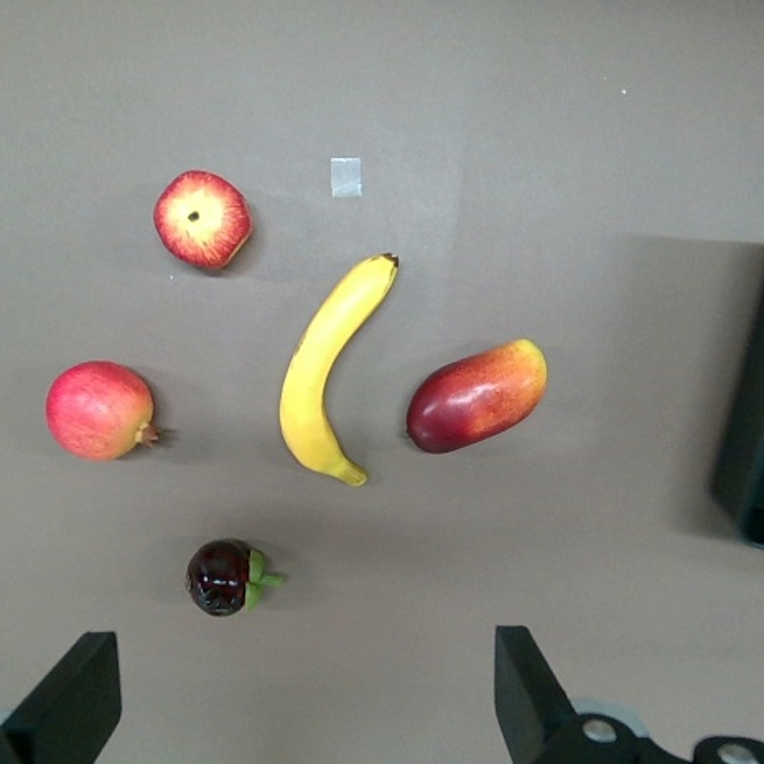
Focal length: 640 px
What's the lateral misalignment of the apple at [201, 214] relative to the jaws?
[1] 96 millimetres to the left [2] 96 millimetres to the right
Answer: 1
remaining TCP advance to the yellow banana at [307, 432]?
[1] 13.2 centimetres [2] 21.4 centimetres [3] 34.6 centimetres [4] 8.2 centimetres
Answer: 3
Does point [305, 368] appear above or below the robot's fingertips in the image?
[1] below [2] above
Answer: 2
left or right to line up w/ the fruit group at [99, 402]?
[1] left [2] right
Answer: 1
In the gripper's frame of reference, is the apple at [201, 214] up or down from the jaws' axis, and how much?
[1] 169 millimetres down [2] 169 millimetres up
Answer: 2
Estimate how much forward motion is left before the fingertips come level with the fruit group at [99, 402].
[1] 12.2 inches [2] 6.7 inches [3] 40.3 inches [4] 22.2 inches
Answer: 1
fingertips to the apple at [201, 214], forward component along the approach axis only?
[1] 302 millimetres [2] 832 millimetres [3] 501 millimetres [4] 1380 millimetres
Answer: 1
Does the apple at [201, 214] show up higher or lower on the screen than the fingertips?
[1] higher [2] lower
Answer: 1
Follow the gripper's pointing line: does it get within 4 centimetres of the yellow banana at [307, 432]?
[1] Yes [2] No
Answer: 1
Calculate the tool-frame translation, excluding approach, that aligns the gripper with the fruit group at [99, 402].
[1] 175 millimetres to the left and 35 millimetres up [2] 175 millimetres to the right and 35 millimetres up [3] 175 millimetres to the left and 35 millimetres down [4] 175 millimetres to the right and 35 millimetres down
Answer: 1
